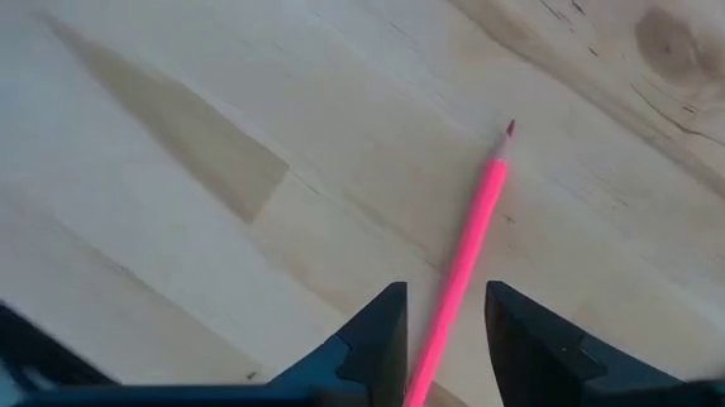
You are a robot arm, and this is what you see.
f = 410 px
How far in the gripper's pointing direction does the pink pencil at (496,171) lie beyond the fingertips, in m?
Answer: Roughly 0.058 m.
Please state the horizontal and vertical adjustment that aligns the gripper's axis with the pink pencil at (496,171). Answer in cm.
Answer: Move the gripper 2.1 cm to the right and 2.1 cm up.
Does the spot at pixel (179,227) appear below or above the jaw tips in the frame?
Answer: The spot at pixel (179,227) appears above the jaw tips in the frame.
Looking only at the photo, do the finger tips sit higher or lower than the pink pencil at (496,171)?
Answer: The finger tips are lower in the photo.
